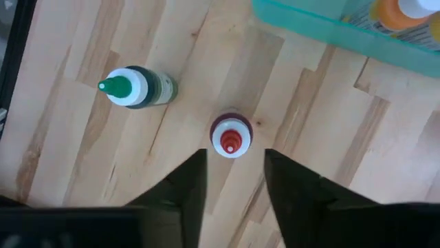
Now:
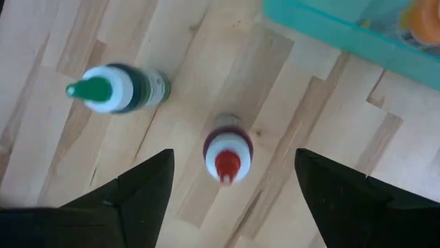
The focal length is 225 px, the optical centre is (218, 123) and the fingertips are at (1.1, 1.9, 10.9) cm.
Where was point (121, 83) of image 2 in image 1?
[138, 81]
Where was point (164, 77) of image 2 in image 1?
[172, 79]
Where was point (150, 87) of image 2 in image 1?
[161, 84]
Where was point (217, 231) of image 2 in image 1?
[228, 219]
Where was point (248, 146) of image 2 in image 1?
[250, 134]
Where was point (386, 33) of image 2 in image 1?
[361, 24]
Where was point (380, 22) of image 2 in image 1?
[356, 15]
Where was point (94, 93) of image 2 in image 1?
[118, 89]
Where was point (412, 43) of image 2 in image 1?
[383, 30]
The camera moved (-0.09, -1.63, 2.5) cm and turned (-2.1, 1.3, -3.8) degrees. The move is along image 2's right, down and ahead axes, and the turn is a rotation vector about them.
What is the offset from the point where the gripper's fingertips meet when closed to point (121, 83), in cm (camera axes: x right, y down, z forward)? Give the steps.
In image 1: (138, 81)
Lens distortion: small, but there's too little parallax to triangulate reliably
Depth: about 13.1 cm
Right of the camera = (x - centre x) * depth / focal length = (121 - 218) * 13.1 / 225 = -5.6 cm
Down from the camera = (y - centre y) * depth / focal length = (83 - 123) * 13.1 / 225 = -2.3 cm
From the fingertips = (right, down, depth) - fingertips = (-5.6, -2.3, 13.1) - (1.1, 1.9, 10.9) = (-6.7, -4.2, 2.2) cm
Between the fingers? no
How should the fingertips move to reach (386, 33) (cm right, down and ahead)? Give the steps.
In image 1: (361, 24)
Lens distortion: small
With the camera's turn undone = (361, 24) rotated by (2.1, -1.3, 3.8) degrees = (363, 25)
Shift in x = 363 - 386 = -23 px
Pixels from centre = 363 - 218 = 145 px
Depth = (focal length * move right - pixels from centre * move ahead) / shift = (225 * (-0.09) - 145 * 2.5) / (-23) = (-20.25 - 362.5) / (-23) = -382.75 / (-23) = 16.6 cm
Right of the camera: about 12.6 cm
Down from the camera: about -6.7 cm
From the fingertips = (right, down, depth) - fingertips = (12.6, -6.7, 16.6) - (1.1, 1.9, 10.9) = (11.5, -8.6, 5.7) cm
Between the fingers? no
